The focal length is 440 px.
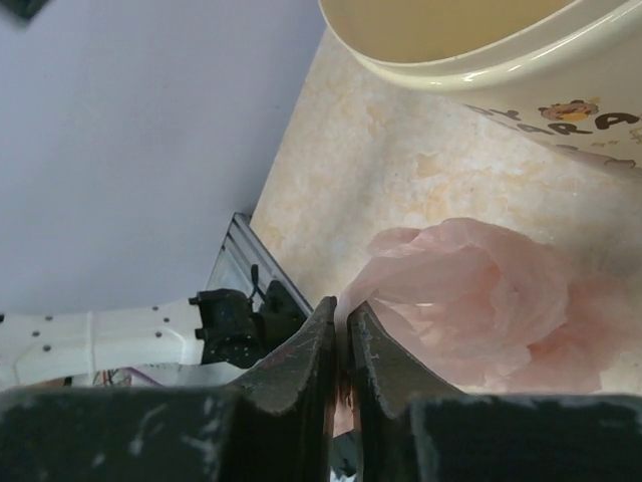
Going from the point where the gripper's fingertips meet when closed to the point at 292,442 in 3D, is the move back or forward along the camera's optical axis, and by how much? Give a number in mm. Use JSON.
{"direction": "back", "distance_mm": 100}

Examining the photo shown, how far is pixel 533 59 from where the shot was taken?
0.134 metres

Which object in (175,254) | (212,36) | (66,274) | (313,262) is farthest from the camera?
(175,254)

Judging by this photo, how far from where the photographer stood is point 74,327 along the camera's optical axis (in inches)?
18.36

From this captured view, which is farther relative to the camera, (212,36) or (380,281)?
(212,36)

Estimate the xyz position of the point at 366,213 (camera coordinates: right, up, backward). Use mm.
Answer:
(58, 34, -537)

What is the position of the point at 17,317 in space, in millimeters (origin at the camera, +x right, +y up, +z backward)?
(-304, -77, -457)

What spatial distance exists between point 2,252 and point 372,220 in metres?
0.557

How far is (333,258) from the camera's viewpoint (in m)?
0.580

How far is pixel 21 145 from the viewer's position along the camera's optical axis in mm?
622

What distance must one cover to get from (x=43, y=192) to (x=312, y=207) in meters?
0.395

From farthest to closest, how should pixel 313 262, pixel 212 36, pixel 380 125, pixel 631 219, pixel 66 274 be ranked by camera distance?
1. pixel 66 274
2. pixel 212 36
3. pixel 313 262
4. pixel 380 125
5. pixel 631 219

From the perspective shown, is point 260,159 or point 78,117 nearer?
point 78,117

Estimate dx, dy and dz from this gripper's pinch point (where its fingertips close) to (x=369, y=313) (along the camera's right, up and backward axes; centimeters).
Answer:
(0.6, 0.1, 2.4)

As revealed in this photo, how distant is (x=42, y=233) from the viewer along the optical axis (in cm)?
69.1

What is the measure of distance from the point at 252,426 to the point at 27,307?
2.784ft

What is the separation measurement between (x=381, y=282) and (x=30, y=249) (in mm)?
712

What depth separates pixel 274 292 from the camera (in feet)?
2.184

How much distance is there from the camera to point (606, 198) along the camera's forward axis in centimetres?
31.5

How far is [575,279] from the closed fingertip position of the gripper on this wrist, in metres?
0.258

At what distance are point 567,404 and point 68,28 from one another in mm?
710

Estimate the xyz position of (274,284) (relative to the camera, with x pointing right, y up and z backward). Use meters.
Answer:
(-0.069, -0.067, -0.669)

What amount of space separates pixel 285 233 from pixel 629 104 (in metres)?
0.557

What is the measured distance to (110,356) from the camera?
473 millimetres

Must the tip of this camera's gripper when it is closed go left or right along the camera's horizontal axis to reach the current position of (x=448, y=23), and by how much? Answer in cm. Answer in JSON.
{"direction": "right", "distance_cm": 6.8}

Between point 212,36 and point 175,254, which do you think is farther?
point 175,254

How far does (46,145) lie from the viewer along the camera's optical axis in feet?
2.086
